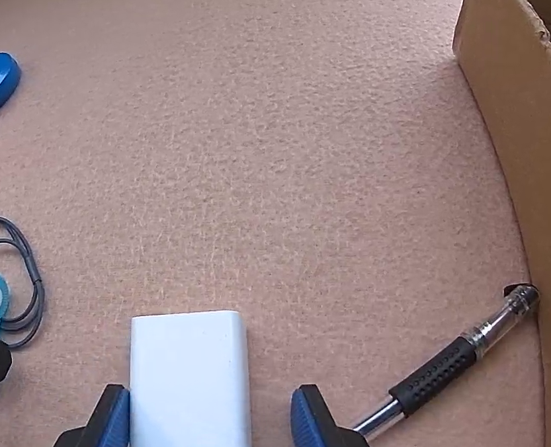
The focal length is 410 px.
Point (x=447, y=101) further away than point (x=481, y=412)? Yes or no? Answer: Yes.
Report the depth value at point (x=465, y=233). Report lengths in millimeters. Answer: 133
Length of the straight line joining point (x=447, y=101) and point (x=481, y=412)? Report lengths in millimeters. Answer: 120
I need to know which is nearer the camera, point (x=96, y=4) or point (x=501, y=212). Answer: point (x=501, y=212)
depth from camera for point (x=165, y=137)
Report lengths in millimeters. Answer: 158
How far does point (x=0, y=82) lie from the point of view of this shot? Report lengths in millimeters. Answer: 175
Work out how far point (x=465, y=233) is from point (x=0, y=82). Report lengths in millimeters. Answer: 229
